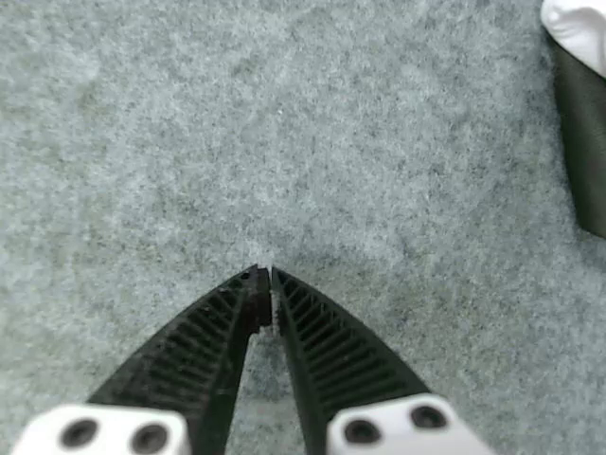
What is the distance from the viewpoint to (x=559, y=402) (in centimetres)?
15.0

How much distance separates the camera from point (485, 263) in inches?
5.80

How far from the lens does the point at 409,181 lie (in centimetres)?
14.4

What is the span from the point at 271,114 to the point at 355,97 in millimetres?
28

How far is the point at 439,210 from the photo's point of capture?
145 mm

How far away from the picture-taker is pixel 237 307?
0.107m

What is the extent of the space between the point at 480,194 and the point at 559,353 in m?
0.062

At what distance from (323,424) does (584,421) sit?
5.00 inches

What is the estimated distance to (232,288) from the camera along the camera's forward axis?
0.378 feet

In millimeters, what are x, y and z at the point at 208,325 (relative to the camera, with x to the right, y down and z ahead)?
(-21, 24, 101)

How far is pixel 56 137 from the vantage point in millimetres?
129

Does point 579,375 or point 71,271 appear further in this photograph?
point 579,375

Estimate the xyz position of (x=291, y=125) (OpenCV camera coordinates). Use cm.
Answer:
(-0.2, -3.1, 13.8)

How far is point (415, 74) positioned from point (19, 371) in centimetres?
15.4

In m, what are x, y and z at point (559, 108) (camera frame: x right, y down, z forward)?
(0.091, -0.040, 0.150)

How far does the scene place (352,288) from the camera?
0.461 feet

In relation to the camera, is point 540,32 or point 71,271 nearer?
point 71,271

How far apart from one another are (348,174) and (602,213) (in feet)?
0.274

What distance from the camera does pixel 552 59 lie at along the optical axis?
152 mm

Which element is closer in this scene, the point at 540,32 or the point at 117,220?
the point at 117,220
